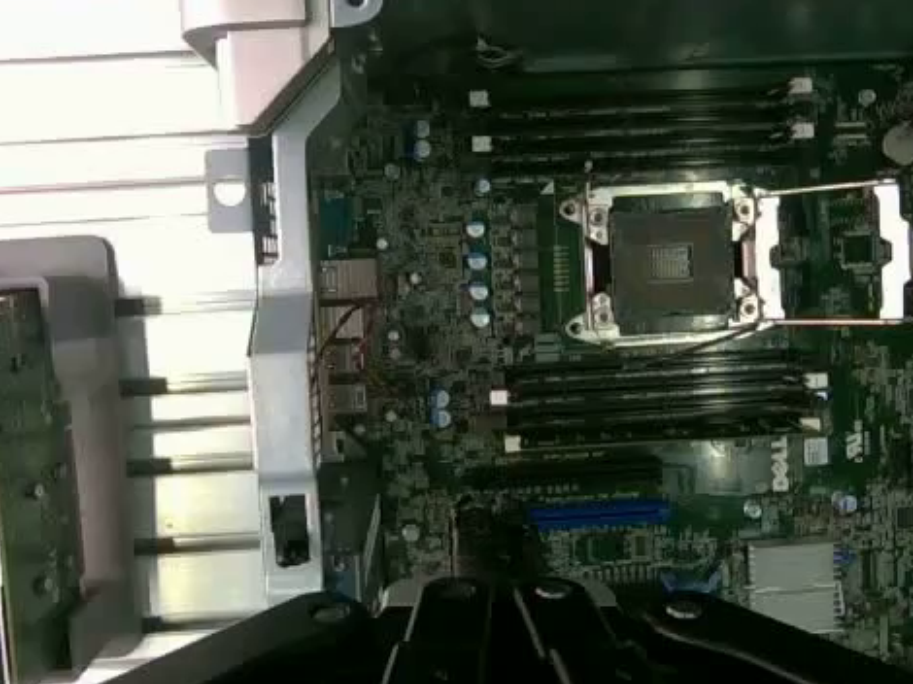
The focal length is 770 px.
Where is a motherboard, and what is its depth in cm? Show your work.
Pixel: (640, 311)
Opposite edges: (635, 585), (639, 72)
Apparent size = √((639 − 635)² + (585 − 72)²) = 513 px
Physical size ≈ 24.4 cm
Distance from the camera = focal length × physical size / apparent size = 770 × 24.4 / 513 = 36.6 cm
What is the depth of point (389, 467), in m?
0.362
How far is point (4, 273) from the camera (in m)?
0.366
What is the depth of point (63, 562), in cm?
33.7
